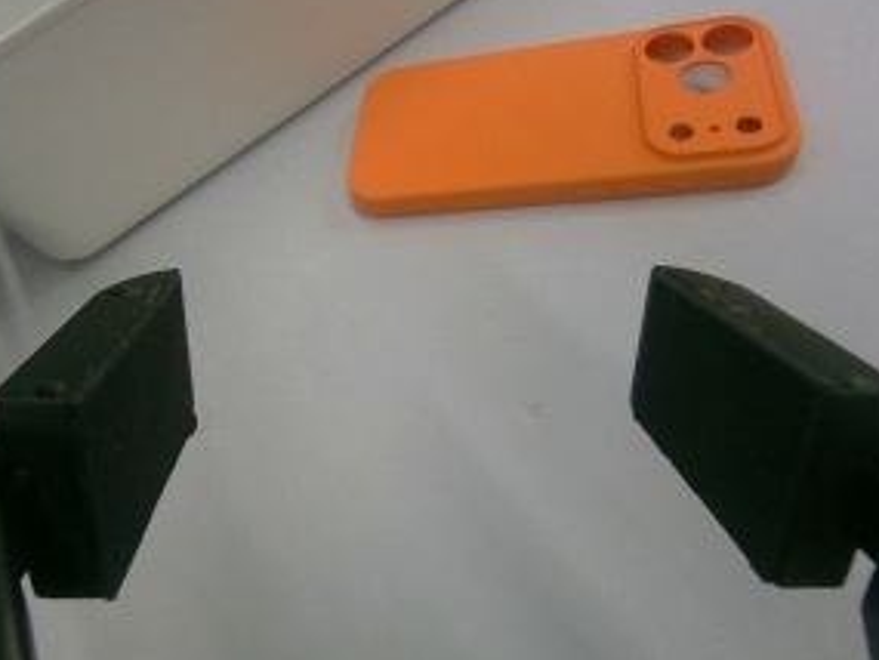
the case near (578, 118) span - 15 cm
